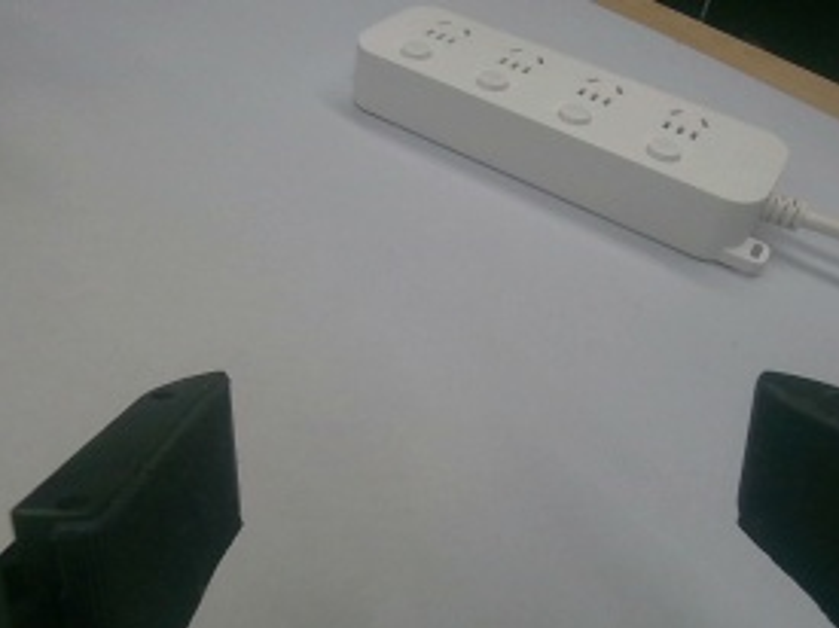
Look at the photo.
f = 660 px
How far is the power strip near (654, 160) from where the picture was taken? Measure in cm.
Roughly 26.9 centimetres.

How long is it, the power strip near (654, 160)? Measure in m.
It comes to about 0.188 metres.

